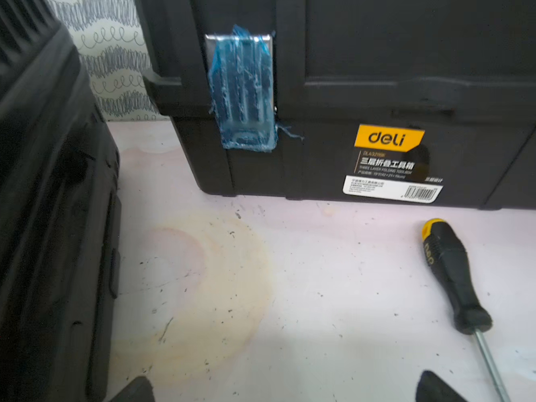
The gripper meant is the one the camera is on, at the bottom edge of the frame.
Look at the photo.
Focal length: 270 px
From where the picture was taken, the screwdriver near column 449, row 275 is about 0.198 meters away.
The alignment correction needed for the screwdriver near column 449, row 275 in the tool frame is 0.122 meters right and 0.025 meters down.
